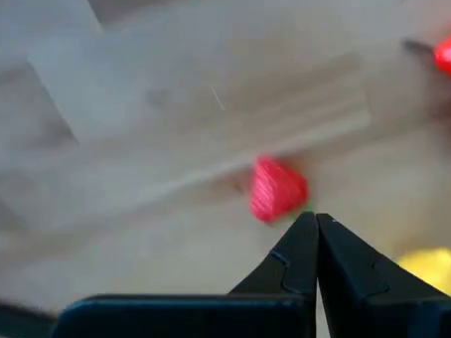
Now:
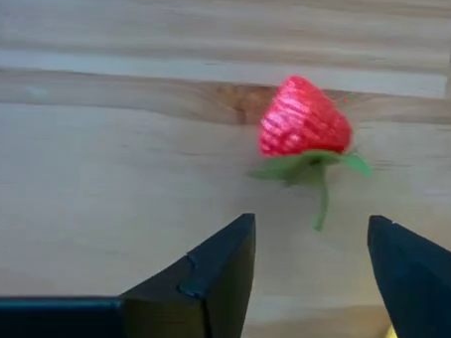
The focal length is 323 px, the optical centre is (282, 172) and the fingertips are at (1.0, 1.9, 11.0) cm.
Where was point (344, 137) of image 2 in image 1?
[302, 191]
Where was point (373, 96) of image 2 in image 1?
[319, 145]
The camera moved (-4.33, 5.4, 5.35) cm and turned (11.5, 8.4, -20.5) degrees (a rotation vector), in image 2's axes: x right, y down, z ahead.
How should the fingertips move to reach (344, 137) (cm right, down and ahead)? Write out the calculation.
In image 1: (302, 191)
Lens distortion: small
Without the rotation = (302, 191) rotated by (-11.5, -8.4, 20.5) degrees = (235, 254)
Disparity in y = 254 - 137 = 117 px
Pixels from centre = 254 - 172 = 82 px
Depth = (focal length * move down - pixels from centre * move ahead) / disparity = (323 * 5.4 - 82 * 5.35) / 117 = (1744.2 - 438.7) / 117 = 1305.5 / 117 = 11.2 cm
Right of the camera = (x - centre x) * depth / focal length = (344 - 282) * 11.2 / 323 = 2.1 cm
Down from the camera = (y - centre y) * depth / focal length = (137 - 172) * 11.2 / 323 = -1.2 cm
From the fingertips = (right, down, depth) - fingertips = (2.1, -1.2, 11.2) - (1.0, 1.9, 11.0) = (1.1, -3.1, 0.2) cm
If I closed now, would that point be between the fingertips? no
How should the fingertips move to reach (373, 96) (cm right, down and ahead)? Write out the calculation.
In image 1: (319, 145)
Lens distortion: small
Without the rotation = (319, 145) rotated by (-11.5, -8.4, 20.5) degrees = (268, 215)
Disparity in y = 215 - 96 = 119 px
Pixels from centre = 215 - 172 = 43 px
Depth = (focal length * move down - pixels from centre * move ahead) / disparity = (323 * 5.4 - 43 * 5.35) / 119 = (1744.2 - 230.05) / 119 = 1514.15 / 119 = 12.7 cm
Right of the camera = (x - centre x) * depth / focal length = (373 - 282) * 12.7 / 323 = 3.6 cm
Down from the camera = (y - centre y) * depth / focal length = (96 - 172) * 12.7 / 323 = -3.0 cm
From the fingertips = (right, down, depth) - fingertips = (3.6, -3.0, 12.7) - (1.0, 1.9, 11.0) = (2.6, -4.9, 1.7) cm
If I closed now, would that point be between the fingertips? no
